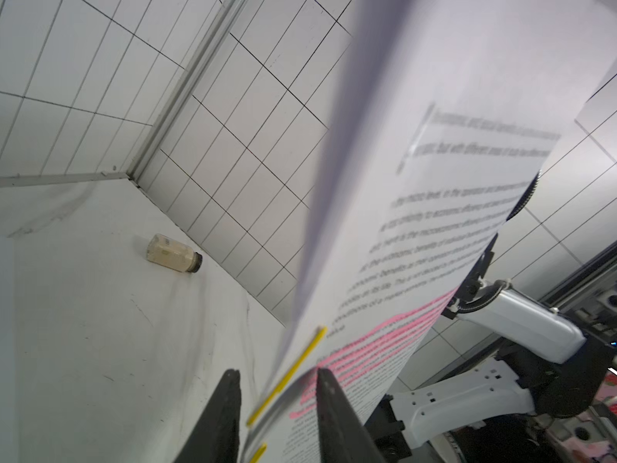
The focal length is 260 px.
In this image, the depth of the yellow clip at (270, 396) is roughly 9 cm.
